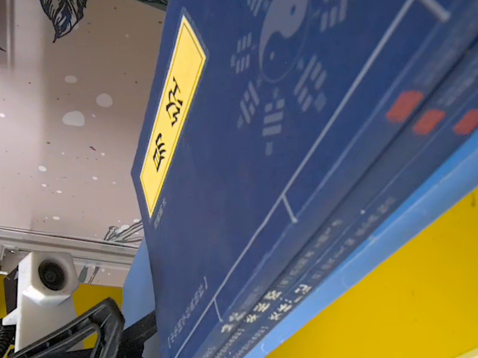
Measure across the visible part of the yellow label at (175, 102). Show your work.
Actual size ≈ 8.8 cm
Edges: (147, 206), (195, 34)
Size in the image = √((195 - 147)² + (206 - 34)²) = 179 px
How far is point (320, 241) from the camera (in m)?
0.11
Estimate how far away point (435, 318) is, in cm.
25.0
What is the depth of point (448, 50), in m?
0.07
